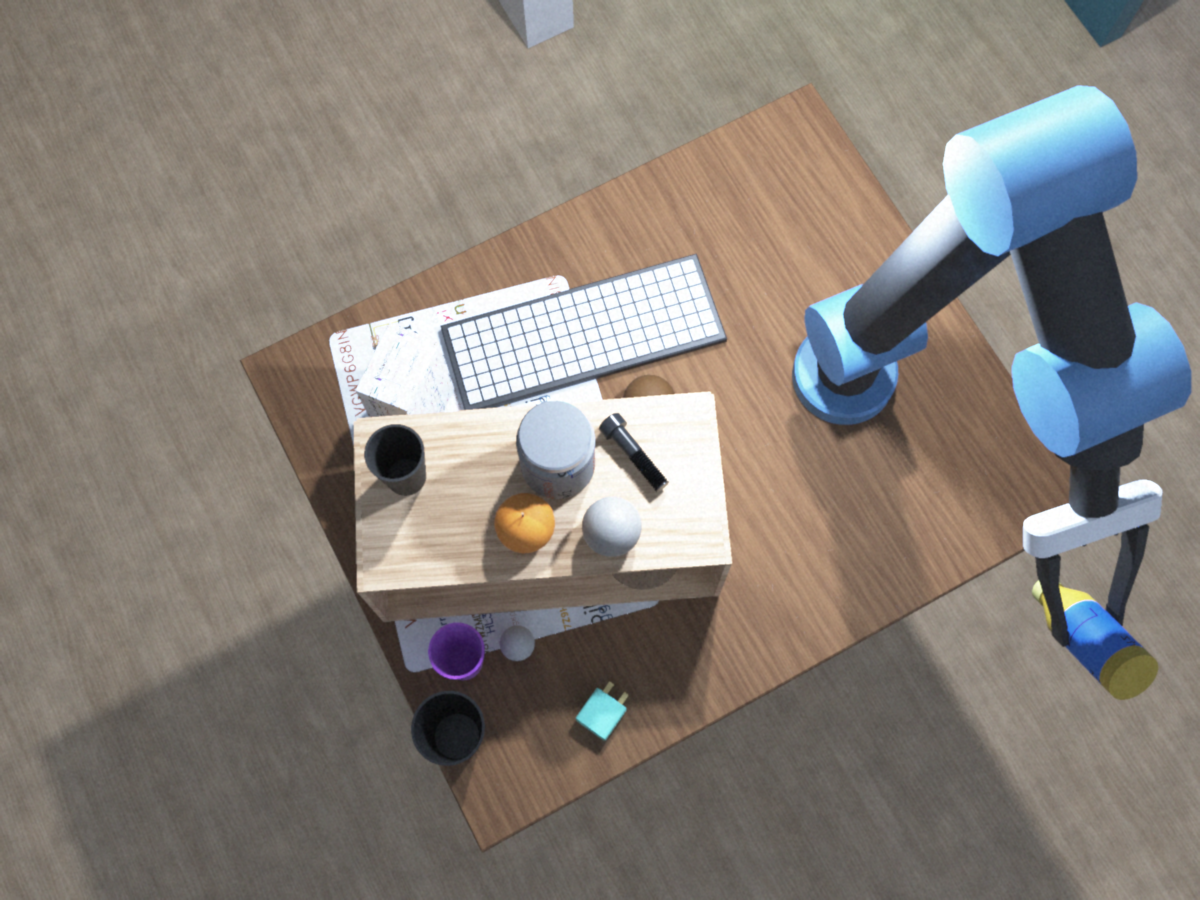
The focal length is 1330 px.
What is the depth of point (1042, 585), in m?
1.292
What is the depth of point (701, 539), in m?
1.502
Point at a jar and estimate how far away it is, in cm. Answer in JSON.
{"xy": [556, 449], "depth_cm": 142.1}
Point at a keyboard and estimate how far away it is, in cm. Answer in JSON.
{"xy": [582, 334], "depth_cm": 175.8}
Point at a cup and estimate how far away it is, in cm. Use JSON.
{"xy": [397, 458], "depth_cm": 152.2}
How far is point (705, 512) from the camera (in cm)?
151.2
